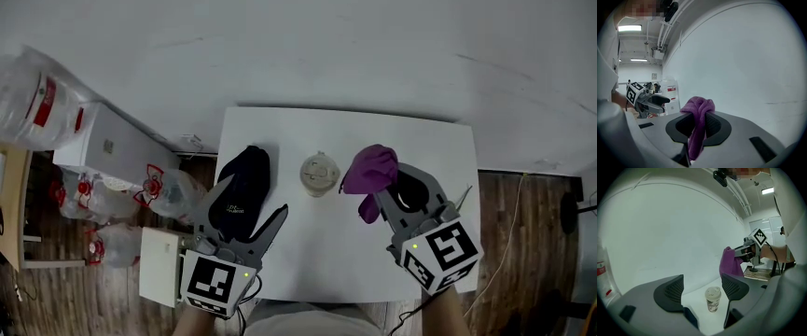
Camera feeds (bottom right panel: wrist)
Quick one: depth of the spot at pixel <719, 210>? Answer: It's about 794mm away.
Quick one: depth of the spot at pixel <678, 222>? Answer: It's about 417mm away.
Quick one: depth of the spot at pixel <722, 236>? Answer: It's about 748mm away.
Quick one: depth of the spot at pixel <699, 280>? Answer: It's about 496mm away.
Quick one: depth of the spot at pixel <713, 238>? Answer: It's about 647mm away.
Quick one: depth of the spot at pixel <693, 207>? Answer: It's about 502mm away.
